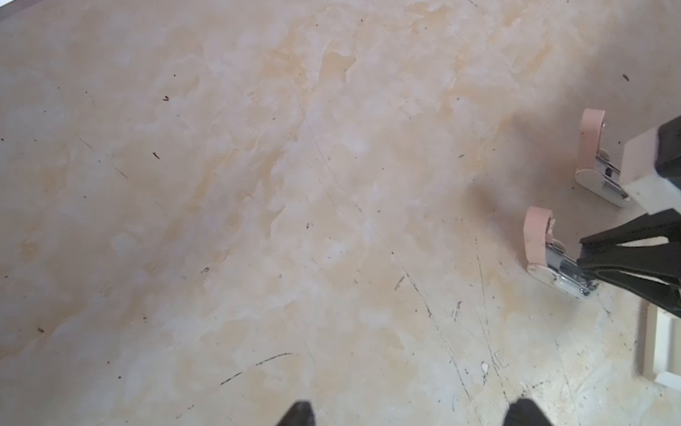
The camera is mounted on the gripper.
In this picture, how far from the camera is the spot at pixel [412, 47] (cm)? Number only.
37.5

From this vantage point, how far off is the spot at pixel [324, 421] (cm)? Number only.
27.7

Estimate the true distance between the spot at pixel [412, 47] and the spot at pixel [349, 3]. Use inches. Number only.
3.0

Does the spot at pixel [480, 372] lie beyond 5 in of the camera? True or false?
true

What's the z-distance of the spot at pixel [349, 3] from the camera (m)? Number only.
0.387

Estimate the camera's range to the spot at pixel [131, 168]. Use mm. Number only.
329

